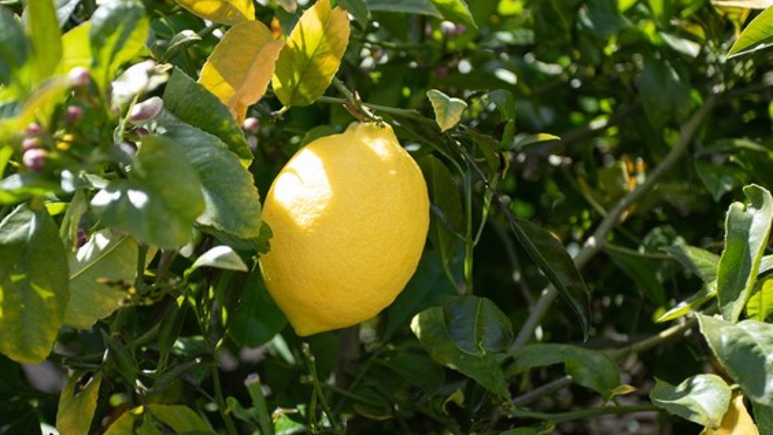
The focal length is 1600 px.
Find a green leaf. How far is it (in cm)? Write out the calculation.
Position in the image: (25, 284)
Endpoints: (22, 361), (26, 205)
Span in the image = sqrt((26 - 22)^2 + (361 - 205)^2) = 156 px
Physical span ≈ 5.8 cm
Depth = focal length * physical span / span in the image = 1600 * 5.8 / 156 = 59.5 cm
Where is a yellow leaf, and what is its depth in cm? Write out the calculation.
Position in the image: (311, 55)
Endpoints: (287, 106), (336, 7)
Span in the image = sqrt((336 - 287)^2 + (106 - 7)^2) = 110 px
Physical span ≈ 4.6 cm
Depth = focal length * physical span / span in the image = 1600 * 4.6 / 110 = 66.9 cm
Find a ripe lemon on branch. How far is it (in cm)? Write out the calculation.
Position in the image: (343, 229)
Endpoints: (304, 334), (381, 125)
Span in the image = sqrt((381 - 304)^2 + (334 - 125)^2) = 223 px
Physical span ≈ 9.2 cm
Depth = focal length * physical span / span in the image = 1600 * 9.2 / 223 = 66.0 cm
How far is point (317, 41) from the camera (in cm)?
67.1
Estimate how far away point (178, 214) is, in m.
0.55
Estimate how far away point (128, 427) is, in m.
0.67
